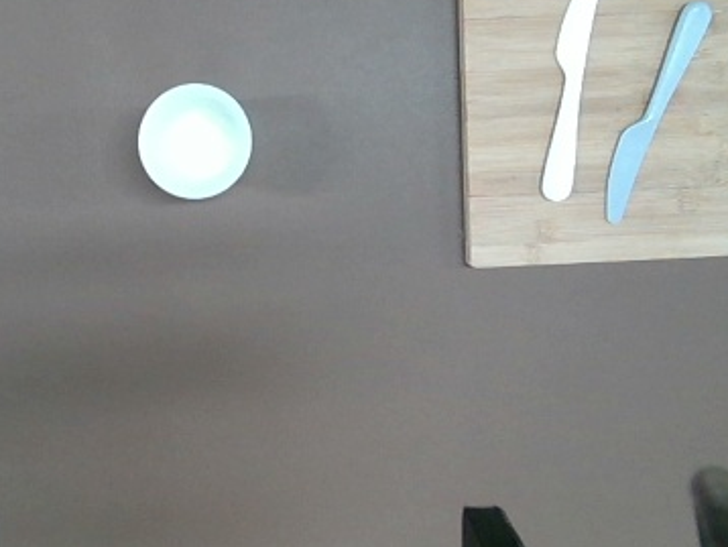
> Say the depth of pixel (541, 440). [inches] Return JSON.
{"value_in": 25.9}
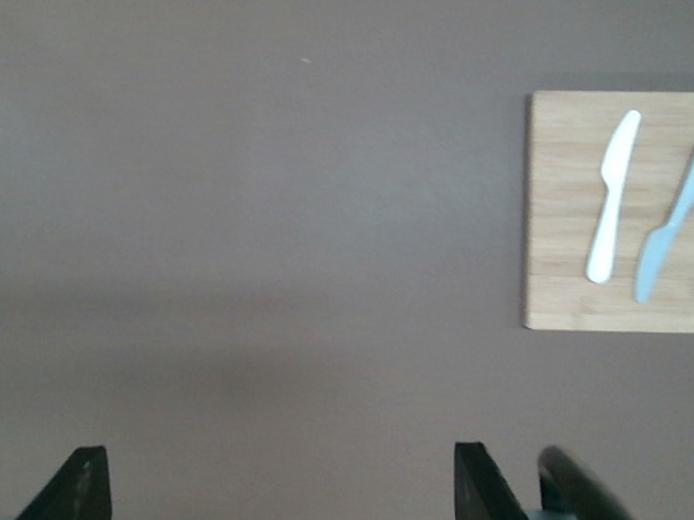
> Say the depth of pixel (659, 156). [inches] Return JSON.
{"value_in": 23.2}
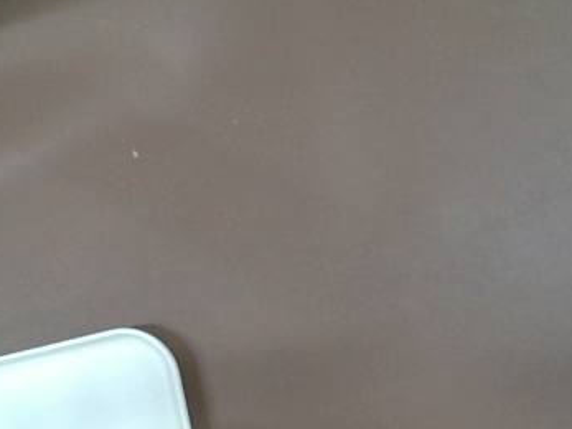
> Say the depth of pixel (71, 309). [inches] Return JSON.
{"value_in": 15.4}
